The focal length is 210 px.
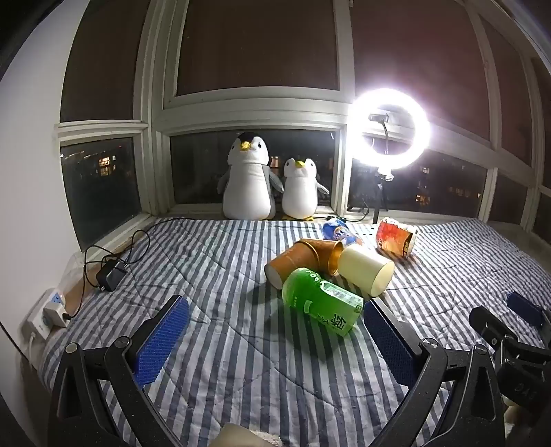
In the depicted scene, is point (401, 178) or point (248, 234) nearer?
point (248, 234)

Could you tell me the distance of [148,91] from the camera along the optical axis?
1.795 ft

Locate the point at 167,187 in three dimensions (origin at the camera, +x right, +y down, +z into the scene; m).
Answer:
(-0.442, -0.190, 0.761)

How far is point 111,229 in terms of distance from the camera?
559 mm

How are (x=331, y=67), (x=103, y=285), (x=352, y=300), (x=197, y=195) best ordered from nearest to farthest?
(x=352, y=300), (x=103, y=285), (x=331, y=67), (x=197, y=195)

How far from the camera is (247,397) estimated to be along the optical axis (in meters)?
0.19

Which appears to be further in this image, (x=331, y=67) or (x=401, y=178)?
(x=401, y=178)

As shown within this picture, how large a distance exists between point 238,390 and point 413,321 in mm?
296

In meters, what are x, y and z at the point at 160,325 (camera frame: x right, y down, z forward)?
(-0.053, 0.042, 0.080)

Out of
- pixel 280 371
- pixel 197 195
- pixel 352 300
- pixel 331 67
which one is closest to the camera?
pixel 280 371

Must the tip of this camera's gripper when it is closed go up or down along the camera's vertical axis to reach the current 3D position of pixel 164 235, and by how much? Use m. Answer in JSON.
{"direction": "up", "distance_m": 0.032}

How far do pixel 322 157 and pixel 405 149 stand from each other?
32.1 centimetres

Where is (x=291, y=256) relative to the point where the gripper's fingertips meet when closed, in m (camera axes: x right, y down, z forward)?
(0.027, 0.005, 0.248)

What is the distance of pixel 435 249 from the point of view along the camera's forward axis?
0.51 meters

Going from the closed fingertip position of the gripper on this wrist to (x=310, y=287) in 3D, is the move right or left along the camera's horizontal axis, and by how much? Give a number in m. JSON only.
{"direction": "right", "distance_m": 0.050}

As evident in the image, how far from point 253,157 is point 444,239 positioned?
27.36 inches

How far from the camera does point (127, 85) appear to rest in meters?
0.47

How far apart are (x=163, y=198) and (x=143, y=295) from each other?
1.778ft

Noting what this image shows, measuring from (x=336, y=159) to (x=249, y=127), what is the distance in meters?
0.33

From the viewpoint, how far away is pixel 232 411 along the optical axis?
172 millimetres

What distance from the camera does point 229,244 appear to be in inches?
21.12

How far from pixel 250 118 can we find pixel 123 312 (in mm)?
649

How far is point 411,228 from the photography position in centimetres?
45.0

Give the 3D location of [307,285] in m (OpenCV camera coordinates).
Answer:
(0.045, 0.076, 0.306)

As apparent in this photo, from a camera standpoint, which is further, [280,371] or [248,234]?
[248,234]

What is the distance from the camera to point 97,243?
0.48 m

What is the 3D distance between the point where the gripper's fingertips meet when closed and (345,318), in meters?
0.17
